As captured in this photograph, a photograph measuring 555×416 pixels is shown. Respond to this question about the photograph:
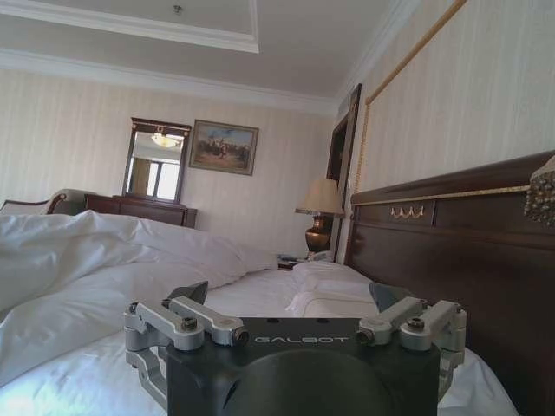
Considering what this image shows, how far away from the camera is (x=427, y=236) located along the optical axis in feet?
4.373

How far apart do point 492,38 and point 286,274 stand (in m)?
1.584

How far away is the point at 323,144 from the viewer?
167.27 inches

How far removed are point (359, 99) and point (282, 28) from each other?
0.914 metres

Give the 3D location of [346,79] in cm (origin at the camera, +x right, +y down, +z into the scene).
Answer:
(77.3, -140.2, 359.9)

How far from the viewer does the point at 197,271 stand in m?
1.376

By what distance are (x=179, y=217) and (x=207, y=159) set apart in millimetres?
882

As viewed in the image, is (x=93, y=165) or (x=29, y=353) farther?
(x=93, y=165)

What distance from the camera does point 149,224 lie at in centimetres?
124.6

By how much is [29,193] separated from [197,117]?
7.422 ft

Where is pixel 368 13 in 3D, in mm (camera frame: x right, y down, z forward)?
(692, -1437, 2446)

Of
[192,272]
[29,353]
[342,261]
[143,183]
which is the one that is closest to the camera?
[29,353]

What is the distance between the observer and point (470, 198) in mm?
1084

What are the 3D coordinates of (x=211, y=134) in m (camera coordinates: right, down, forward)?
(-0.772, -0.946, 4.206)

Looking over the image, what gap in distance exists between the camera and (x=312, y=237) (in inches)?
114.40

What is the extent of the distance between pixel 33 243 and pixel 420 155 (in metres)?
1.537

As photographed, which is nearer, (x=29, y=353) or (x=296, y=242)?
(x=29, y=353)

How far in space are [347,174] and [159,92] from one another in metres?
2.630

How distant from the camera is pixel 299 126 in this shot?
4.244 meters

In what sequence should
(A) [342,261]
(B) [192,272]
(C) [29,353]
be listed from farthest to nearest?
(A) [342,261] → (B) [192,272] → (C) [29,353]

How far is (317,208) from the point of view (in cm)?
282.0

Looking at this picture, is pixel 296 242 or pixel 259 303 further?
pixel 296 242

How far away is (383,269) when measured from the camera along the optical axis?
5.723 feet
